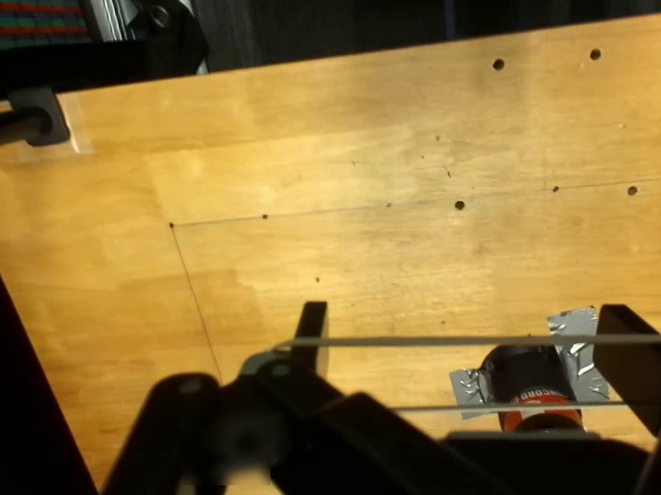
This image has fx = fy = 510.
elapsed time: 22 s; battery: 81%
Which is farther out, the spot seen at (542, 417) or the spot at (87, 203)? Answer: The spot at (87, 203) sits farther back.
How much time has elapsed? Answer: 22 seconds
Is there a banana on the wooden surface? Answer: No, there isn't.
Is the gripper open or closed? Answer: The gripper is open.
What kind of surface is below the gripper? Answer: A light wooden tabletop
